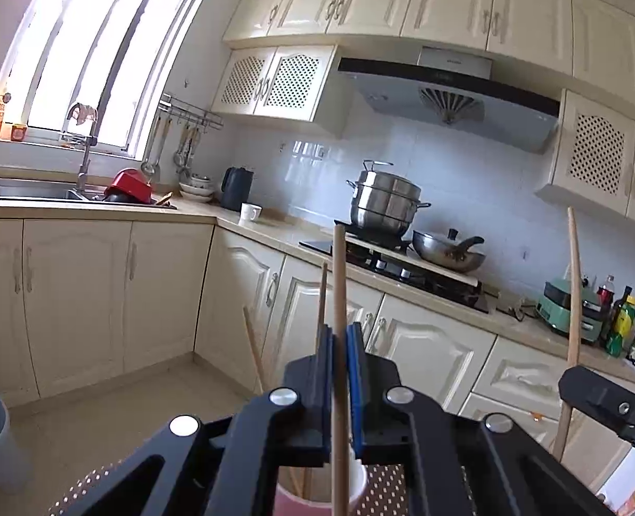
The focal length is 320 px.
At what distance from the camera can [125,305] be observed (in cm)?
106.5

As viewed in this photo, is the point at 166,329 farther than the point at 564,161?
Yes

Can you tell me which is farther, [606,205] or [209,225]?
[209,225]

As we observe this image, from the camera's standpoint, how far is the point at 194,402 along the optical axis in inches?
47.91

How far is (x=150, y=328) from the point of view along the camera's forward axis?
1209 mm

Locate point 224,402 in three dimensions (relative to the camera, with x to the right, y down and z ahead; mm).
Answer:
(-421, 640, 1282)

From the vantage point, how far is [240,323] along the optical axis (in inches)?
53.14

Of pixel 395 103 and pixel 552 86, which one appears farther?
pixel 395 103

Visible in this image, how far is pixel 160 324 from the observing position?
1260 millimetres

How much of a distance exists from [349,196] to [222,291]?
32.63 inches

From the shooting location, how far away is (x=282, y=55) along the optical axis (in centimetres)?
149.2

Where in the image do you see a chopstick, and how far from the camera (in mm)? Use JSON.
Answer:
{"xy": [340, 280], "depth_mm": 142}

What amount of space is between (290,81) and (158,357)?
149.1cm

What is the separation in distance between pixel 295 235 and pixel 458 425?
1.361 metres

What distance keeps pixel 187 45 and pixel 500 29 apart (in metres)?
1.556

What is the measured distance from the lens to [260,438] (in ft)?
0.213

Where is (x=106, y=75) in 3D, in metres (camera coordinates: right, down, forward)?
(-1.076, -0.900, 1.150)

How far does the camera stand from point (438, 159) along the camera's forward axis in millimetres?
1463
